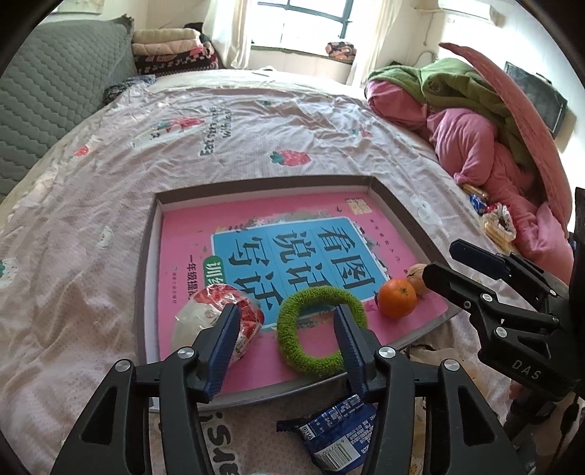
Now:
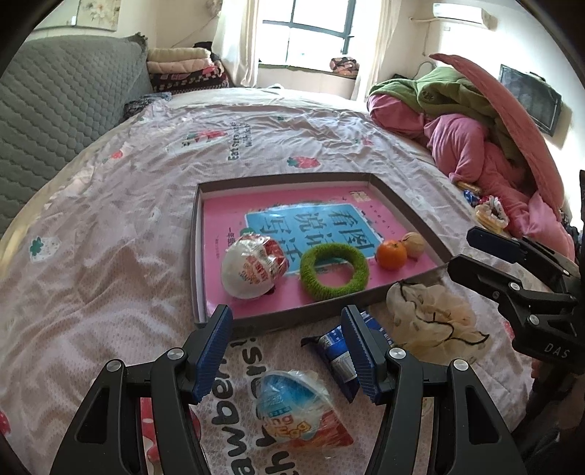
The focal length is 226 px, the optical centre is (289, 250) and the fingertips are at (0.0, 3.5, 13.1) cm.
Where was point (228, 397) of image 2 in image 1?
out of view
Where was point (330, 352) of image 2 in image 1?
[312, 445]
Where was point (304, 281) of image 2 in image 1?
[282, 349]
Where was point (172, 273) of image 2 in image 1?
[122, 321]
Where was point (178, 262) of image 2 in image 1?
[129, 306]
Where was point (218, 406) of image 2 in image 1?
out of view
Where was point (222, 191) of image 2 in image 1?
[185, 201]
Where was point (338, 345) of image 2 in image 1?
[322, 437]
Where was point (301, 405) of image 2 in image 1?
out of view
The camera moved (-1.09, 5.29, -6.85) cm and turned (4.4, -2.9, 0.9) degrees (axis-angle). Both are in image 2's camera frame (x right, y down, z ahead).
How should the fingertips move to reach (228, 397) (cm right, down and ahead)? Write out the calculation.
Match in image 1: out of view, so can't triangulate
Depth by eye ≈ 14.2 cm
Right of the camera ≈ -4.6 cm
Down from the camera ≈ 11.2 cm
Offset = (right, down, depth) - fingertips = (-4.6, 11.2, 14.2) - (0.0, 3.5, 13.1) = (-4.6, 7.7, 1.1) cm
Is that point where the fingertips would close? no
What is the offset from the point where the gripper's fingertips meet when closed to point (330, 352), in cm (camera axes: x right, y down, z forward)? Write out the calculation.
Match in image 1: (312, 445)
Lens distortion: too large to triangulate
Depth by eye ≈ 16.3 cm
Right of the camera ≈ 3.3 cm
Down from the camera ≈ 8.0 cm
Offset = (right, down, depth) - fingertips = (3.3, 8.0, 16.3) - (0.0, 3.5, 13.1) = (3.3, 4.5, 3.2) cm
Is that point where the fingertips would close? no
